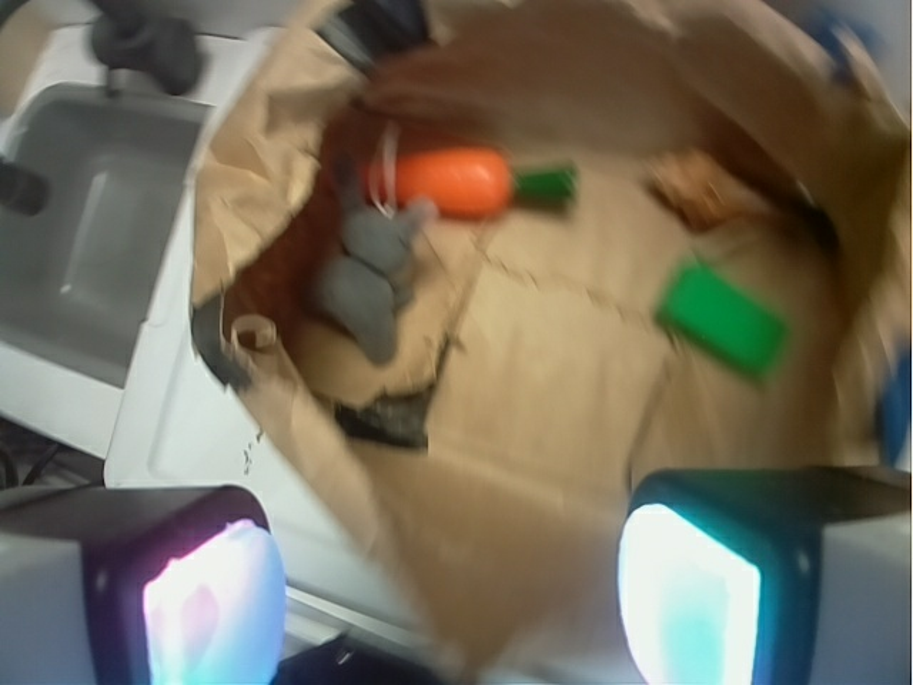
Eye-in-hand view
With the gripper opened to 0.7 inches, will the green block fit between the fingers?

no

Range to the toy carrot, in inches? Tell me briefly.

9.0 inches, roughly.

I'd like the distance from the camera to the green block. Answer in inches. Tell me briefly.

I'd estimate 8.8 inches.

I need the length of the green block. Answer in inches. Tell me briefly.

About 2.5 inches, I think.

